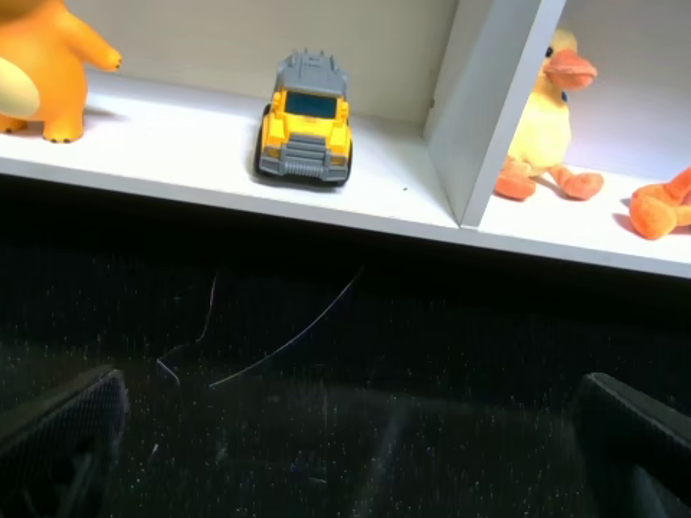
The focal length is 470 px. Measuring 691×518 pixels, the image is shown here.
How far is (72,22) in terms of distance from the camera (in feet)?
0.915

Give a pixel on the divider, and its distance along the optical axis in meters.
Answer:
(475, 100), 0.323 meters

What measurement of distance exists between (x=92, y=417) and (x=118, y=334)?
228mm

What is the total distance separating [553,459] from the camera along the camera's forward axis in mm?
281

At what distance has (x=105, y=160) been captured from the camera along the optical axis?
11.73 inches

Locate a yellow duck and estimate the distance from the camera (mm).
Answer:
(544, 123), 373 mm

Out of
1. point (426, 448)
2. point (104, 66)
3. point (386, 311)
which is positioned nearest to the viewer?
point (426, 448)

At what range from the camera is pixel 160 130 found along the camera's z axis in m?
0.355

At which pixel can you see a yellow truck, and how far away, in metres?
(304, 118), 0.307 metres

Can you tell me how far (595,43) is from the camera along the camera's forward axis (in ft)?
1.316

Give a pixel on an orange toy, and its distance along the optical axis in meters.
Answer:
[22,65], 0.269 meters

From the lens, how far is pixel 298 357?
0.308m

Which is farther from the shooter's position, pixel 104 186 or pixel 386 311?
pixel 386 311

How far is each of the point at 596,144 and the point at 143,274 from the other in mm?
424

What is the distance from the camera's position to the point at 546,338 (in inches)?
14.75

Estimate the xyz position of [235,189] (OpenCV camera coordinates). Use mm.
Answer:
(-71, -45, 297)

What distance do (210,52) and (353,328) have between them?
29.9 centimetres

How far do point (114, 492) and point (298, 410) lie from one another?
0.340 ft

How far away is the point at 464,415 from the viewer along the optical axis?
0.971 feet

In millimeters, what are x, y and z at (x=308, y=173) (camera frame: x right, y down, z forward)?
(-24, -55, 300)

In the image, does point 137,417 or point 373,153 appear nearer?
point 137,417
